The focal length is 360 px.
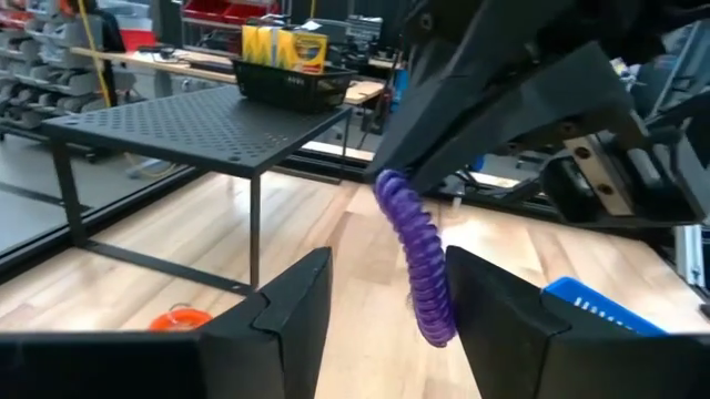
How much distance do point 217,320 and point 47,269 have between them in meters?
0.403

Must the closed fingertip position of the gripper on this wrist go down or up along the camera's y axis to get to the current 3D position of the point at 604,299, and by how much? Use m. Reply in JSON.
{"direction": "down", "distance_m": 0.071}

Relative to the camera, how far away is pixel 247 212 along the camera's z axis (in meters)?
0.502

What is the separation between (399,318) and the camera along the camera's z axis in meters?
0.350

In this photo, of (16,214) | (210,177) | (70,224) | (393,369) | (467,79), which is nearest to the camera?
(467,79)

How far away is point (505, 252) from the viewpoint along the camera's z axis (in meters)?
0.489

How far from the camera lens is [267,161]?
316 mm

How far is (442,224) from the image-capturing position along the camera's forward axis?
54.1 cm

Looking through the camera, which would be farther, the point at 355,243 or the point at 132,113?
the point at 355,243

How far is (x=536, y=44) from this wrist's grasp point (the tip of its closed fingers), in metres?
0.091

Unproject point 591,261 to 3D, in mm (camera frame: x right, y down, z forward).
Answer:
(326, 81, 497)

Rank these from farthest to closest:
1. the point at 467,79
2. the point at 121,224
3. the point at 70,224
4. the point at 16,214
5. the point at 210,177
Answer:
the point at 16,214
the point at 210,177
the point at 121,224
the point at 70,224
the point at 467,79

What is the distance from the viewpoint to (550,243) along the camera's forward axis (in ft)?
1.735

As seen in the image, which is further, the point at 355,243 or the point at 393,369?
the point at 355,243

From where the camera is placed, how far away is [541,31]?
124 mm

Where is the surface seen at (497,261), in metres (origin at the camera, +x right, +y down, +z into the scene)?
(0.182, 0.075, 0.466)

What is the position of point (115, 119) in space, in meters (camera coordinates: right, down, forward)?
(-0.242, -0.084, 0.355)

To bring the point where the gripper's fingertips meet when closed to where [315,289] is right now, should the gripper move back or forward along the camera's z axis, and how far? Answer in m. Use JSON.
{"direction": "back", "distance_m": 0.027}

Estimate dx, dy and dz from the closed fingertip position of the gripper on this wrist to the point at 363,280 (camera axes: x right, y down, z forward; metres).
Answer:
(-0.004, 0.067, 0.287)

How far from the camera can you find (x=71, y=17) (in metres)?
2.109

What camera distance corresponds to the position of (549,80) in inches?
4.37

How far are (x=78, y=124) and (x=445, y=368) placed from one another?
395 mm

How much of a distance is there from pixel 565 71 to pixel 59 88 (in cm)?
302.2

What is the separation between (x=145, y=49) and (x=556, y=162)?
258.8 cm

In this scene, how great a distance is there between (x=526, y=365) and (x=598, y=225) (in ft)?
0.416

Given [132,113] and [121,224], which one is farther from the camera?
[121,224]

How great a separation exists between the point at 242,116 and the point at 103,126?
5.64 inches
